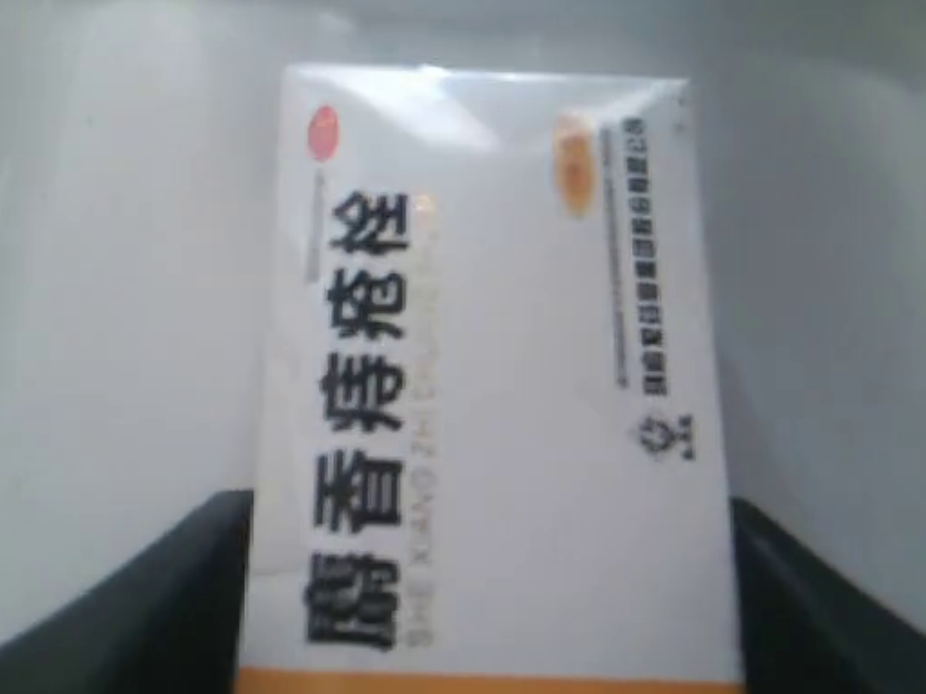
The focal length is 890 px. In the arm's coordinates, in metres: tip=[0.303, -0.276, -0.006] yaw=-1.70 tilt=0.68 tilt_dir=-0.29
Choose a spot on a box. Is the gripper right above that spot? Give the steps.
Box: pixel (486, 377)
Spot straight below the gripper: (494, 558)
Offset right in the image ≈ -0.005 m
Offset up in the image ≈ 0.017 m
Image right, in the arm's axes = (cos(yaw), sin(yaw)) = (cos(-1.70), sin(-1.70)) = (-0.129, -0.992)
Image up, in the arm's axes = (-sin(yaw), cos(yaw)) = (0.992, -0.129)
Move = offset right * image right + offset up * image up = -0.005 * (-0.129, -0.992) + 0.017 * (0.992, -0.129) = (0.018, 0.003) m
Goal = tip + move = (0.303, -0.276) + (0.018, 0.003) = (0.321, -0.273) m
Distance to move = sqrt(0.018^2 + 0.003^2) = 0.018 m
Lined up (within 0.02 m)? 0.018 < 0.02, so yes
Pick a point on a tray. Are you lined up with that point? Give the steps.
Tray: pixel (887, 196)
Spot straight below the gripper: (494, 558)
Offset right in the image ≈ 0.073 m
Offset up in the image ≈ 0.064 m
Image right, in the arm's axes = (cos(yaw), sin(yaw)) = (cos(-1.70), sin(-1.70)) = (-0.129, -0.992)
Image up, in the arm's axes = (-sin(yaw), cos(yaw)) = (0.992, -0.129)
Move = offset right * image right + offset up * image up = 0.073 * (-0.129, -0.992) + 0.064 * (0.992, -0.129) = (0.054, -0.081) m
Goal = tip + move = (0.303, -0.276) + (0.054, -0.081) = (0.357, -0.357) m
Distance to move = sqrt(0.054^2 + (-0.081)^2) = 0.097 m
Lined up (within 0.02 m)? 0.097 >= 0.02, so no
